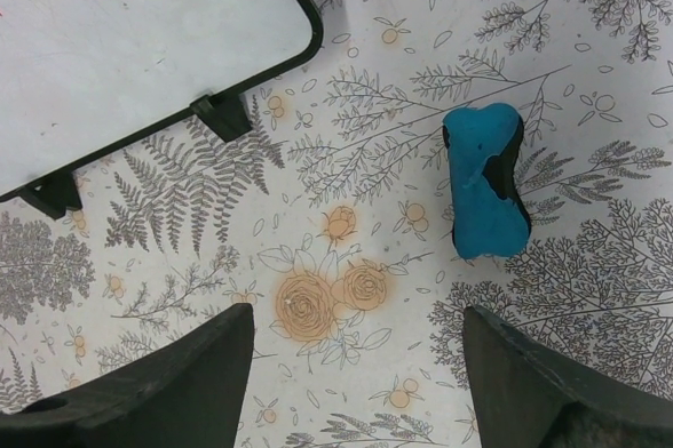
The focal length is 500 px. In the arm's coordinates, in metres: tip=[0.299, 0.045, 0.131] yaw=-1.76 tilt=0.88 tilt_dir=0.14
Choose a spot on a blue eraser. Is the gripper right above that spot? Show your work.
Blue eraser: at (481, 130)
Spot straight below the gripper: (446, 271)
Offset right in the image ≈ 0.021 m
Offset up in the image ≈ 0.069 m
Image right, in the arm's axes = (cos(yaw), sin(yaw)) = (cos(-1.76), sin(-1.76)) = (-0.188, -0.982)
Image up, in the arm's axes = (-sin(yaw), cos(yaw)) = (0.982, -0.188)
Move = offset right · image right + offset up · image up = 0.021 · (-0.188, -0.982) + 0.069 · (0.982, -0.188) = (0.064, -0.034) m
New position = tip + move = (0.299, 0.045) + (0.064, -0.034) = (0.363, 0.011) m
Distance to move = √(0.064² + (-0.034)²) = 0.072 m
Lined up (within 0.02 m)? 0.072 ≥ 0.02, so no
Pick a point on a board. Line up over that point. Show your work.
Board: at (32, 65)
Spot straight below the gripper: (446, 271)
Offset right in the image ≈ -0.206 m
Offset up in the image ≈ 0.110 m
Image right, in the arm's axes = (cos(yaw), sin(yaw)) = (cos(-1.76), sin(-1.76)) = (-0.188, -0.982)
Image up, in the arm's axes = (-sin(yaw), cos(yaw)) = (0.982, -0.188)
Move = offset right · image right + offset up · image up = -0.206 · (-0.188, -0.982) + 0.110 · (0.982, -0.188) = (0.147, 0.182) m
New position = tip + move = (0.299, 0.045) + (0.147, 0.182) = (0.446, 0.227) m
Distance to move = √(0.147² + 0.182²) = 0.234 m
Lined up before the move (within 0.02 m)? 0.234 ≥ 0.02, so no
